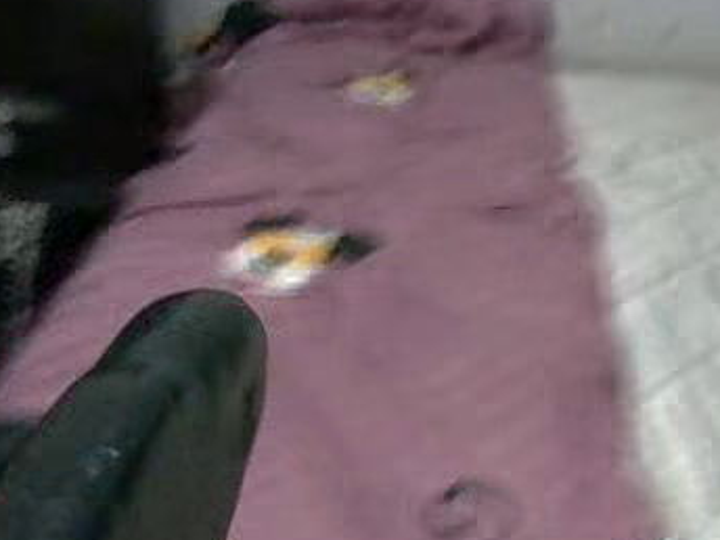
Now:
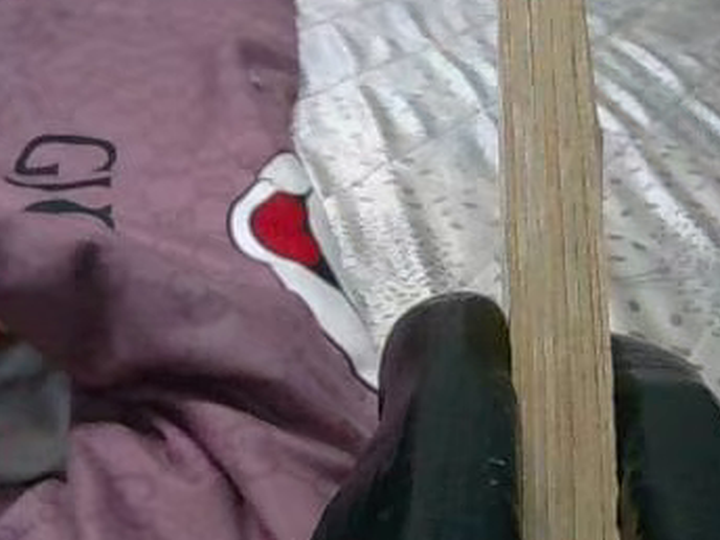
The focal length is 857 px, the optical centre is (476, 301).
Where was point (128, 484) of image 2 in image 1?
out of view
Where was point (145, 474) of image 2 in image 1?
out of view
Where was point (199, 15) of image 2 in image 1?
[544, 311]
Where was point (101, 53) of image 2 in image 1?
[475, 362]
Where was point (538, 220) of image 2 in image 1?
moved
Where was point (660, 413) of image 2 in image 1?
on the gripper
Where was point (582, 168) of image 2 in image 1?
moved
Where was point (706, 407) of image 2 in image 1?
on the gripper
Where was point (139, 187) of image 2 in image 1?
out of view
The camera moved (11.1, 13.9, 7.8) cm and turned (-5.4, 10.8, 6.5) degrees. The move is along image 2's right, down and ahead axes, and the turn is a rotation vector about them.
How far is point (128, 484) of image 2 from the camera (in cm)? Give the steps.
In image 1: out of view, so can't triangulate
Depth by eye ≈ 21.1 cm
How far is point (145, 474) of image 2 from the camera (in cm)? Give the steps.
In image 1: out of view, so can't triangulate
Depth by eye ≈ 21.4 cm
